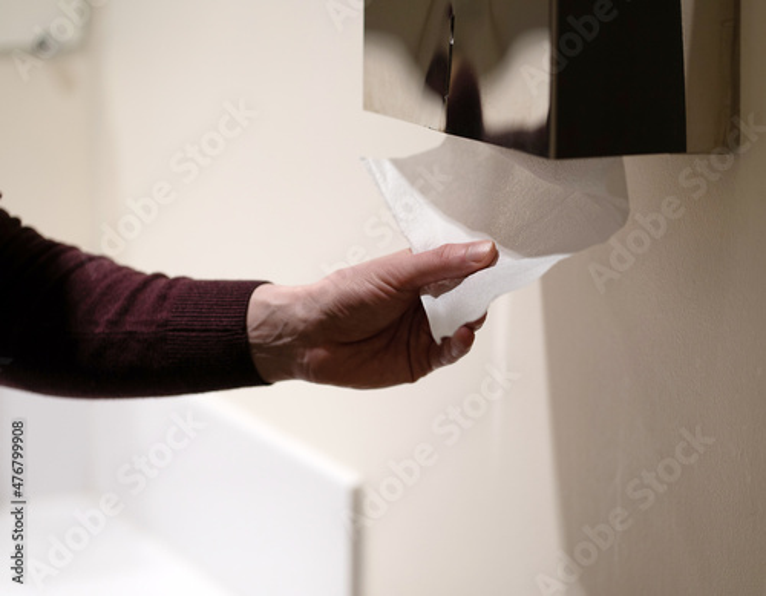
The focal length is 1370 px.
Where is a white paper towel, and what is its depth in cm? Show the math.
Pixel: (500, 213)
Endpoints: (396, 219), (625, 204)
Span in pixels = √((625 − 396)² + (219 − 204)²) = 229 px
Actual span ≈ 15.0 cm
Distance = focal length × actual span ÷ span in pixels = 1370 × 15.0 ÷ 229 = 89.7 cm
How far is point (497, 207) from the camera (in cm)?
90.9
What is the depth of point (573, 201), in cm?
87.3
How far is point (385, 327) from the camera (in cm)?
108.3
